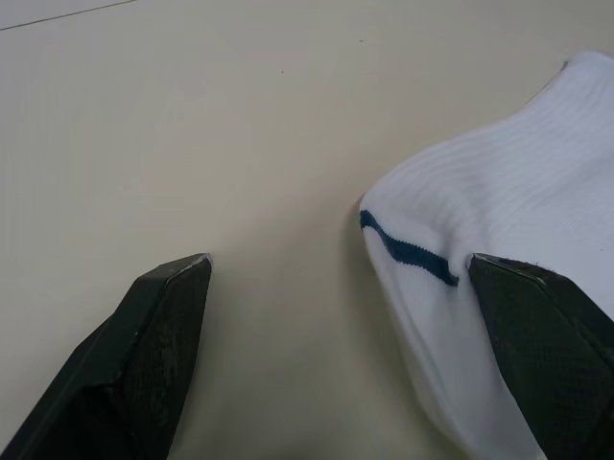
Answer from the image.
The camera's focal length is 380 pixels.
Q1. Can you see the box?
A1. Nope.

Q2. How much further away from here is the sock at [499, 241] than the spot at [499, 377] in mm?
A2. 21mm.

